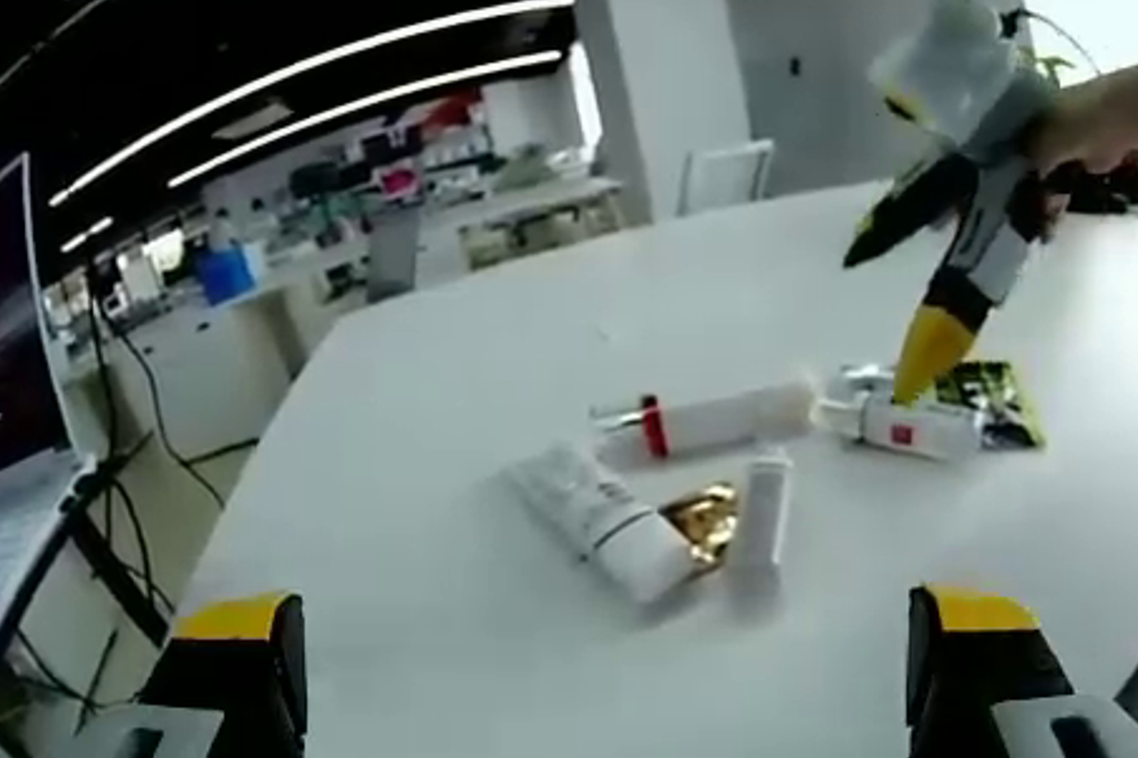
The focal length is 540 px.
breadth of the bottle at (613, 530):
4.4 centimetres
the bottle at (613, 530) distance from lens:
27.3 centimetres
